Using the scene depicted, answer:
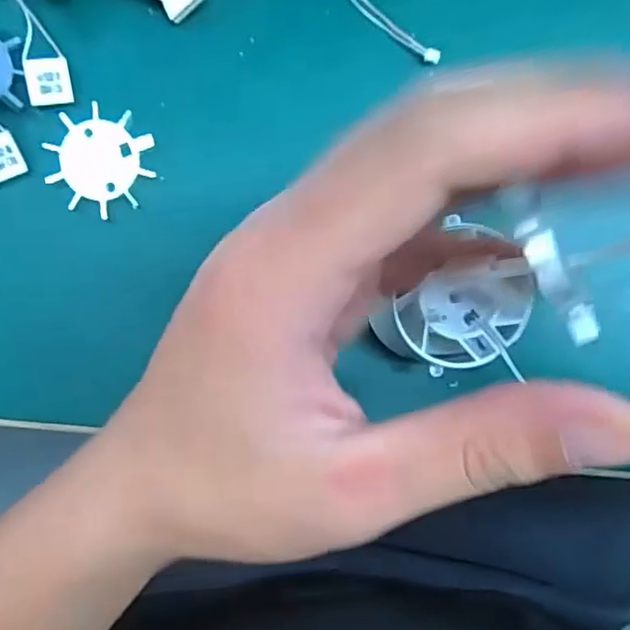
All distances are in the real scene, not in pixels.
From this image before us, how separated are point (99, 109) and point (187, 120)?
33 millimetres

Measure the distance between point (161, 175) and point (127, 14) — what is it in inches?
2.35

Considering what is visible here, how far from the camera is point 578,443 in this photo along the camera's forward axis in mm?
123

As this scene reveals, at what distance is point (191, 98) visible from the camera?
24.4cm

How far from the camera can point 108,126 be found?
0.234 m

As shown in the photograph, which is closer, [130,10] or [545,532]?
[130,10]

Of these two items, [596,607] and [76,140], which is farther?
[596,607]

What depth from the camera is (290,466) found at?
13.8 centimetres

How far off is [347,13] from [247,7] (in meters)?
0.038

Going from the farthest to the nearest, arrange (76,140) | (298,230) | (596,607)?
(596,607)
(76,140)
(298,230)

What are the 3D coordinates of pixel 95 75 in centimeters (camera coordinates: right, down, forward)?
(-8.3, -8.9, 23.4)

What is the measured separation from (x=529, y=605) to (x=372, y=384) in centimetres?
23.5

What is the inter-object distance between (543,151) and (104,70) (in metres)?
0.177

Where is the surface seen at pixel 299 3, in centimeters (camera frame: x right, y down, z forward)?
(-0.8, -11.8, 25.0)

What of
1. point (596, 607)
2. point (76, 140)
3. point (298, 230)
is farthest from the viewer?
point (596, 607)

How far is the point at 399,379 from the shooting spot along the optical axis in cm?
26.0

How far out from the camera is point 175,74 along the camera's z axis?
0.242 metres

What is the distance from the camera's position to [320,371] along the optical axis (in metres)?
0.143

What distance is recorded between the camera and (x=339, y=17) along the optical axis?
0.253 meters

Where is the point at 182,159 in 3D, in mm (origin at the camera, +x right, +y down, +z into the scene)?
(-52, -59, 243)

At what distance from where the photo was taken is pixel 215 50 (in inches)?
9.66

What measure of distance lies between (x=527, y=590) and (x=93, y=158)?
1.231 feet

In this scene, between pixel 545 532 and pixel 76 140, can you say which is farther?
pixel 545 532
